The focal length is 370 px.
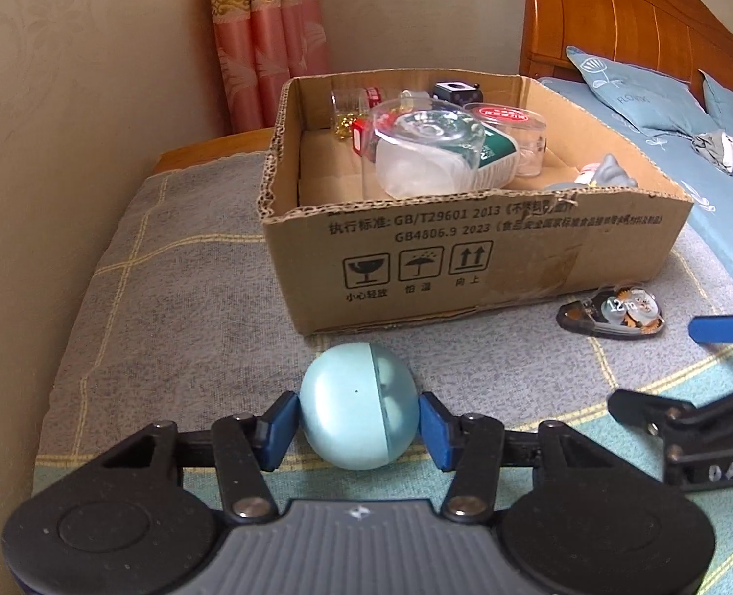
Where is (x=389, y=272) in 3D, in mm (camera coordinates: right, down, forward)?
(10, -11, 160)

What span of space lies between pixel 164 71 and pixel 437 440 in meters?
0.532

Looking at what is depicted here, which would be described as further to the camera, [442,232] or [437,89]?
[437,89]

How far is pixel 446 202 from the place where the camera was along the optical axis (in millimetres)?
135

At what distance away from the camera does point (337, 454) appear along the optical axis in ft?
0.414

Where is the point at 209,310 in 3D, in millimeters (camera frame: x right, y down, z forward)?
(-91, 7, 198)

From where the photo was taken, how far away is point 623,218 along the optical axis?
155 millimetres

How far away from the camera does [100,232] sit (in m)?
0.259

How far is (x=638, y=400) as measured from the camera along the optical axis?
0.430ft

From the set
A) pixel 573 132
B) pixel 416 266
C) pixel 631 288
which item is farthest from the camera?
pixel 573 132

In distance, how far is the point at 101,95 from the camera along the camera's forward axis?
0.244 m

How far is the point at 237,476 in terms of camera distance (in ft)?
0.224

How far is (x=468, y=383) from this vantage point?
0.169 m

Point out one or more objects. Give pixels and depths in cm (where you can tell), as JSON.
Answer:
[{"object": "pale blue egg-shaped case", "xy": [358, 405], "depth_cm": 13.1}, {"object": "beige wall", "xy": [70, 131], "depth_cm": 20.7}, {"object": "clear cup", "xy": [422, 150]}, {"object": "cardboard box", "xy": [486, 258], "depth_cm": 16.3}]

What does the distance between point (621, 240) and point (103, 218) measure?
1.302 ft

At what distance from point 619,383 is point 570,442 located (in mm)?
116

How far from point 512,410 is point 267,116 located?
643 mm

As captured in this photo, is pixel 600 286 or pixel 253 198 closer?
pixel 600 286
